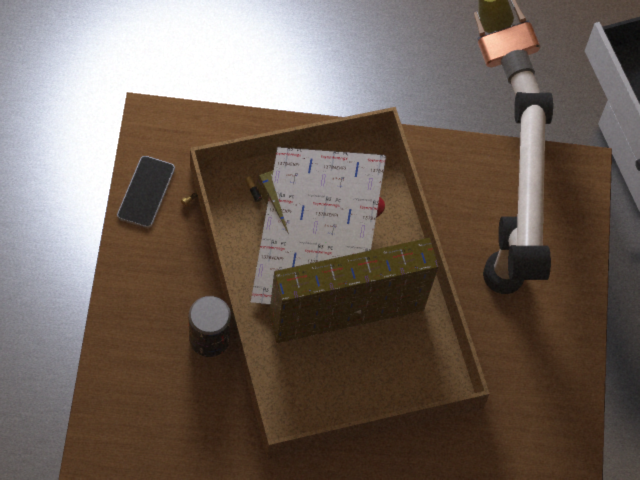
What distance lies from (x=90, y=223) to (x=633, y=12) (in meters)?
1.481

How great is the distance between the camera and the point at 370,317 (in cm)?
316.9

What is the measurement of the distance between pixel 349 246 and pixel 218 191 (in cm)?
29.9

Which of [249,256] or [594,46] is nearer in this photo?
[249,256]

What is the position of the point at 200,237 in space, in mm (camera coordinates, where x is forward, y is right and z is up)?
(3254, -223, 5)

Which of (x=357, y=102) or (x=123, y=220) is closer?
(x=123, y=220)

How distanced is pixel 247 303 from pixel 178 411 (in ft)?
0.796

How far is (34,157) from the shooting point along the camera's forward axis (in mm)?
4152

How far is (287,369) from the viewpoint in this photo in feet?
10.315

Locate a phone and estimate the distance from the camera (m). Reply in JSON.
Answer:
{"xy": [146, 192], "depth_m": 3.280}

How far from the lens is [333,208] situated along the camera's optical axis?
3186 mm

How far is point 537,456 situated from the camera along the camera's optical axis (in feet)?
10.177

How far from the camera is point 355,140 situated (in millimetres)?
3363

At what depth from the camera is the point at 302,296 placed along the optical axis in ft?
9.795

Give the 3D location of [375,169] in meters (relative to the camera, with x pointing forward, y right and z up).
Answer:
(3.184, 0.101, 0.128)

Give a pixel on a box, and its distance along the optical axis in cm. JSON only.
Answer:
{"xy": [352, 290], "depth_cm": 302.1}

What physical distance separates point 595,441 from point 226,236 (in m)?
0.772

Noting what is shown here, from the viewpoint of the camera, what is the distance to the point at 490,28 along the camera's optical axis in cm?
342.9

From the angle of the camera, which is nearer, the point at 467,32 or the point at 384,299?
the point at 384,299
